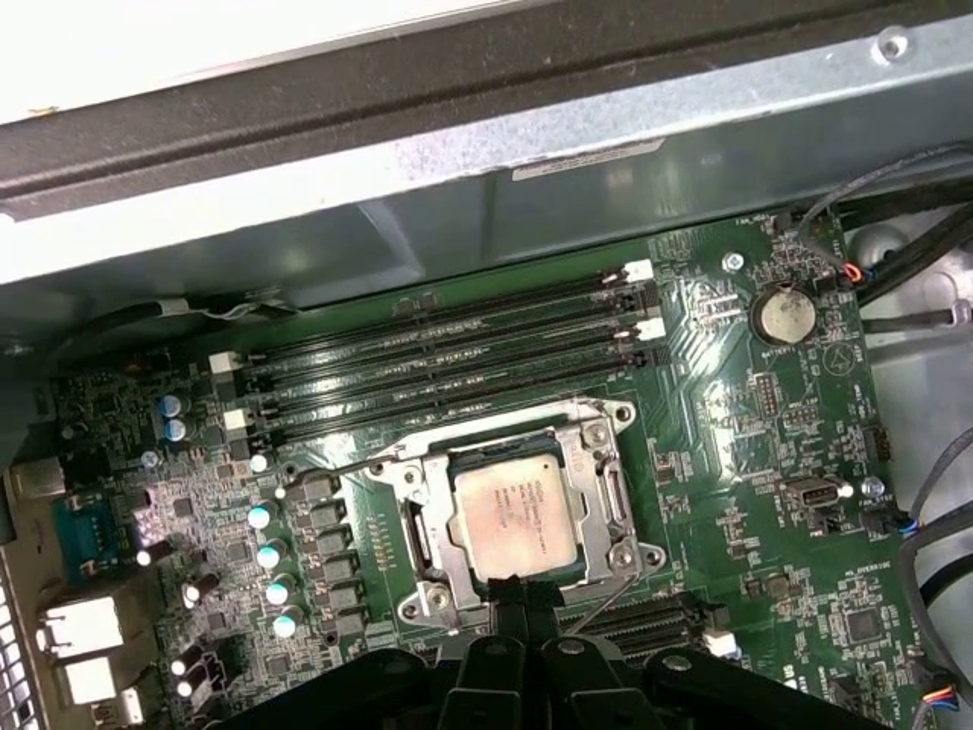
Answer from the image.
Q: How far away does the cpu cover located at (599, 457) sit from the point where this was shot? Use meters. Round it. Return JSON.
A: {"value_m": 0.22}
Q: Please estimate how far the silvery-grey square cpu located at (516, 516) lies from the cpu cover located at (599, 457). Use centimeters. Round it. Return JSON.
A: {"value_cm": 4}
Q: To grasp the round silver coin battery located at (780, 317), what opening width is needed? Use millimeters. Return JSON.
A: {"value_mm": 24}
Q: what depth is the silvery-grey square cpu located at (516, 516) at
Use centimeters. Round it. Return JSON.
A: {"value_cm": 22}
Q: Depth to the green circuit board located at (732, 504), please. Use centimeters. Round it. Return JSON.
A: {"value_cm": 23}
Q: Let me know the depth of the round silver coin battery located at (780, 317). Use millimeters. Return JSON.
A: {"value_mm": 219}
